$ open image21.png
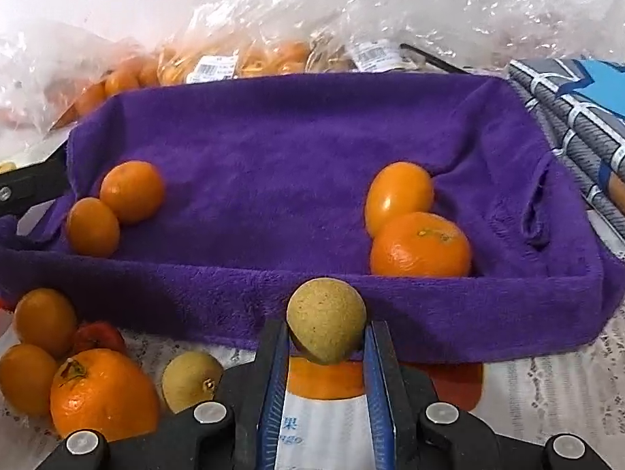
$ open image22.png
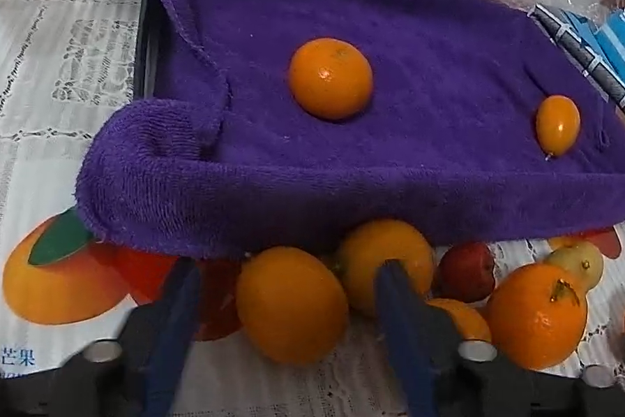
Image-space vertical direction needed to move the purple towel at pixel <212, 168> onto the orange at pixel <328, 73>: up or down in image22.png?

up

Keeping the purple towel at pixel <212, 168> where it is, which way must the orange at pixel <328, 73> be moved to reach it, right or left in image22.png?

left

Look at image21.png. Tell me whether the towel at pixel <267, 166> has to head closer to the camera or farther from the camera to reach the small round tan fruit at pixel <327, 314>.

closer

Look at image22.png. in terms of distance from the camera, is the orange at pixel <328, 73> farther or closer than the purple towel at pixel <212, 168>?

farther

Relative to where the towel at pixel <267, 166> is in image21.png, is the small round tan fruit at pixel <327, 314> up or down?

down

